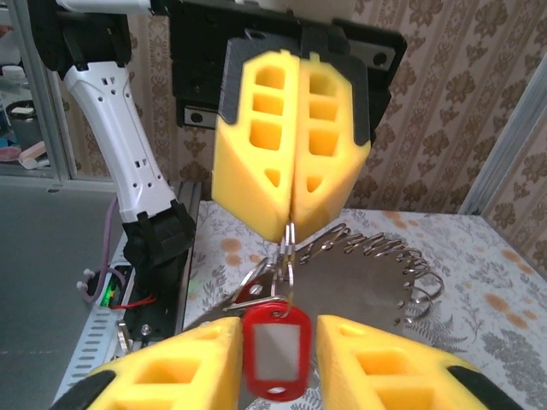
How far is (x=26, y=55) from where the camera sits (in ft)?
1.89

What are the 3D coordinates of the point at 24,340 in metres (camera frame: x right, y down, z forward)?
(-0.324, 0.175, 0.424)

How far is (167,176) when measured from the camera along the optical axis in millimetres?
777

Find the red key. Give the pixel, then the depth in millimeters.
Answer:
[275, 350], 95 millimeters

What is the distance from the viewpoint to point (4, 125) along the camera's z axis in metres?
0.80

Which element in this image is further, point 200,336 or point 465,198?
point 465,198

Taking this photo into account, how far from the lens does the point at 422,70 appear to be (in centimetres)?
70.0

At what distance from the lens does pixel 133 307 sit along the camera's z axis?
1.565 ft

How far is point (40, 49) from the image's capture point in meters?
0.38

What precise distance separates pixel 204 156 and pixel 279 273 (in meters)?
0.69

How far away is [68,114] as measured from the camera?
2.197 ft

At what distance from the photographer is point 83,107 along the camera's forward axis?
39.1 centimetres

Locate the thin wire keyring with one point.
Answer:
(290, 243)

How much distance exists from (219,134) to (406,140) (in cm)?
77.4

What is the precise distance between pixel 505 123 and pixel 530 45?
6.74 inches

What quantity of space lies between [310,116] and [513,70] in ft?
2.72

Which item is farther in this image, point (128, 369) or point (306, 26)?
point (306, 26)

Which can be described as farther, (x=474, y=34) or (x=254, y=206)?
(x=474, y=34)

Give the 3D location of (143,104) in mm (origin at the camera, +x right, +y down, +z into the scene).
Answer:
(-271, -204, 676)
